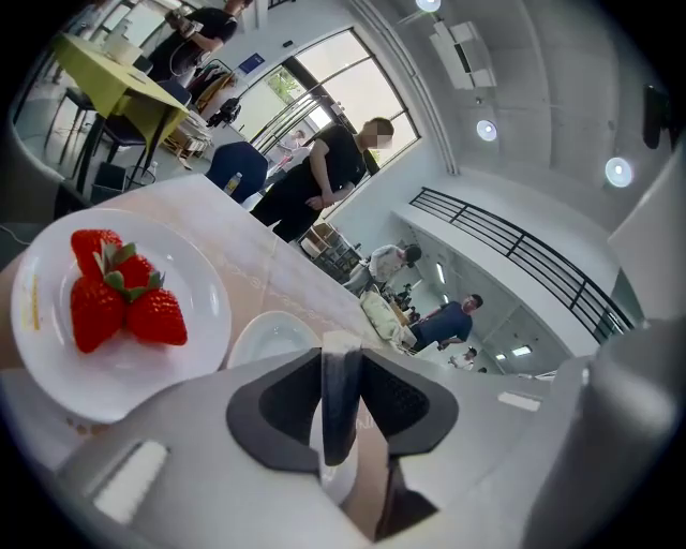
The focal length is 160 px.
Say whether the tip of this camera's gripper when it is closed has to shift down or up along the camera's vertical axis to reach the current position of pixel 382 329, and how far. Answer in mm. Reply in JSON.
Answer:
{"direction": "down", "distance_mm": 113}

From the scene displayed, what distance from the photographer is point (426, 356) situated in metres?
0.634

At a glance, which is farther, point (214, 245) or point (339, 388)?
point (214, 245)

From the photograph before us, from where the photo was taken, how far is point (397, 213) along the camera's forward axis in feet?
15.046

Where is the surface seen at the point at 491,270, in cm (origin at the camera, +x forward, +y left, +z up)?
(239.7, -280.2, 0.7)

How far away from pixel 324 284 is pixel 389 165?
463.4cm

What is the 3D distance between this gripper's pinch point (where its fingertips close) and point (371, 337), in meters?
0.304

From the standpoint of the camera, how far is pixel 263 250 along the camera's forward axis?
0.253 m

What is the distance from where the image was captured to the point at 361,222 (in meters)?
4.443

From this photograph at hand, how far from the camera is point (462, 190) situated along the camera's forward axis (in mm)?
3585

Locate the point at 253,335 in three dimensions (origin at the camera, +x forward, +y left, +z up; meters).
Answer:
(0.119, 0.074, -0.053)

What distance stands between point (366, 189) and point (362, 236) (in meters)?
1.341

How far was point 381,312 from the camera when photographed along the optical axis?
0.466 m

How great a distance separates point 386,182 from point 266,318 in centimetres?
479.3

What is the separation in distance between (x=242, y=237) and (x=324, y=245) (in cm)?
324.9

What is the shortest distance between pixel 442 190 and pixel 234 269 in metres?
5.539

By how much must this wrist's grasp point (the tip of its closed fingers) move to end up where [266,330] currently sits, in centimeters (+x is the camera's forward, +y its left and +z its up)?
(2.6, 7.8, -0.2)

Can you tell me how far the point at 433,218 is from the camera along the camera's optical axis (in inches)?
149.11

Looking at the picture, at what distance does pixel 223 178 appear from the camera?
2.870 feet

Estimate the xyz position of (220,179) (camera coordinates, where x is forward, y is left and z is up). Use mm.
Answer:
(868, 840, 633)

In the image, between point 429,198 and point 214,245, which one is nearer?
point 214,245

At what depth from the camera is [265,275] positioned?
214 millimetres

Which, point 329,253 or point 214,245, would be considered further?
point 329,253

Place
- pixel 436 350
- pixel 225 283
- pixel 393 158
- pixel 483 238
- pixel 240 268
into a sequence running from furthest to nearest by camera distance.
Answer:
pixel 393 158 → pixel 483 238 → pixel 436 350 → pixel 240 268 → pixel 225 283

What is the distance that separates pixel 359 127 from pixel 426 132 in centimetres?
205.1

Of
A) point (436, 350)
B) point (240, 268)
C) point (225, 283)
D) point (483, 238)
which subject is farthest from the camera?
point (483, 238)

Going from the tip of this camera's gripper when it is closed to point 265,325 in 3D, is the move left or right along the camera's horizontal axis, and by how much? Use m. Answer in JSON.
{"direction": "left", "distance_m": 0.080}
